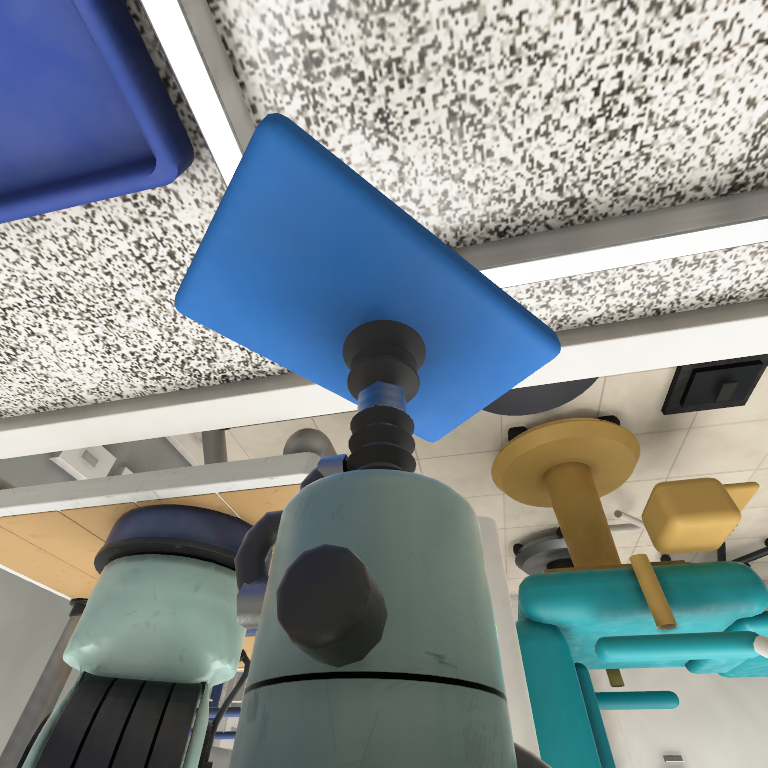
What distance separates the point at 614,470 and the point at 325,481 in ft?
6.672

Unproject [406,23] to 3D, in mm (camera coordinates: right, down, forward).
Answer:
(11, -178, 205)

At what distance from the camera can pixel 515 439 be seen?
174.1 centimetres

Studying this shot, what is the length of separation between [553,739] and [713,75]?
1.320 m

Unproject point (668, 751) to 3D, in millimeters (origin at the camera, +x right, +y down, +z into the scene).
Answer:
(1699, 2194, 2476)

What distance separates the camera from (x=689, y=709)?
2.583 metres

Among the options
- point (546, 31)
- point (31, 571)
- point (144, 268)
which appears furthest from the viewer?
point (31, 571)

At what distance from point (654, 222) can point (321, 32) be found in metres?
0.218

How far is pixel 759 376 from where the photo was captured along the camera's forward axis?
155.2cm

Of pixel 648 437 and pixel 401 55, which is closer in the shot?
pixel 401 55

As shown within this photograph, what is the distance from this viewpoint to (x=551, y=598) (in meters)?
1.195

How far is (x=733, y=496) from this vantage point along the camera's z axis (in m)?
1.504

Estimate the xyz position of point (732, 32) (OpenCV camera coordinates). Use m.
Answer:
(0.172, -0.174, 0.205)

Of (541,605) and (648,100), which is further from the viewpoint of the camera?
(541,605)

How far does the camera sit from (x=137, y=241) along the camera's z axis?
0.287 meters

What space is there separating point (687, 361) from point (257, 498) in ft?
1.281

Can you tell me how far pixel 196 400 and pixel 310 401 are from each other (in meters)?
0.104

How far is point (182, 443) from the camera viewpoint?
1.800m

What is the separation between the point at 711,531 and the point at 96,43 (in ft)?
4.896

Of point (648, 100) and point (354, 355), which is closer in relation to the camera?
point (354, 355)

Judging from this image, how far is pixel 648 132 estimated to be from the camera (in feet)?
0.774

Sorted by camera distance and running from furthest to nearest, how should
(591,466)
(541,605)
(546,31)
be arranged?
1. (591,466)
2. (541,605)
3. (546,31)

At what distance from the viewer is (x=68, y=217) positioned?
276mm
